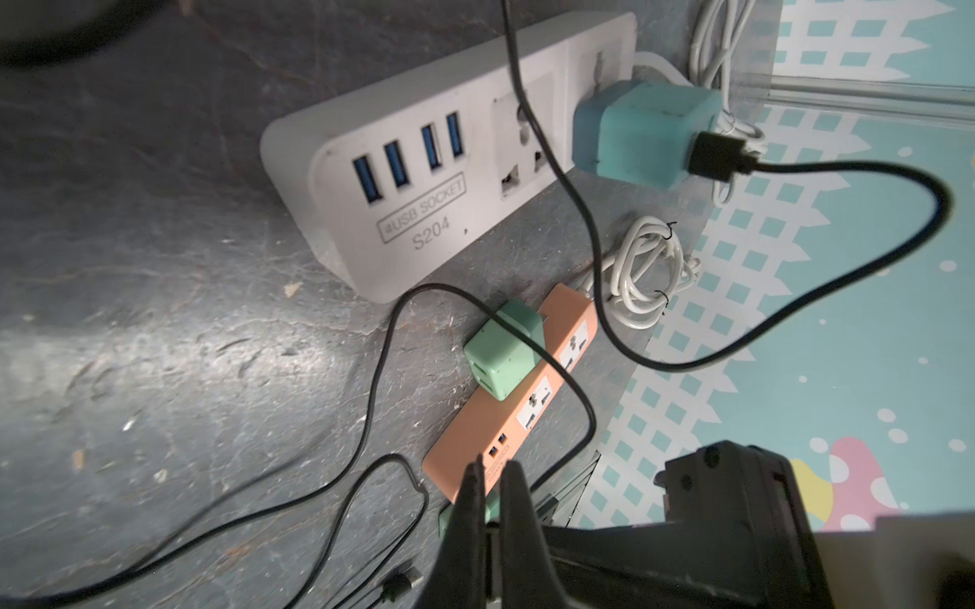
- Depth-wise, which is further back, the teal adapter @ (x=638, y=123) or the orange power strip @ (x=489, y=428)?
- the orange power strip
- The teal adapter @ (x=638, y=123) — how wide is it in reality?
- ~4.6cm
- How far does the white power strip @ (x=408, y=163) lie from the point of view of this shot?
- ~9.5cm
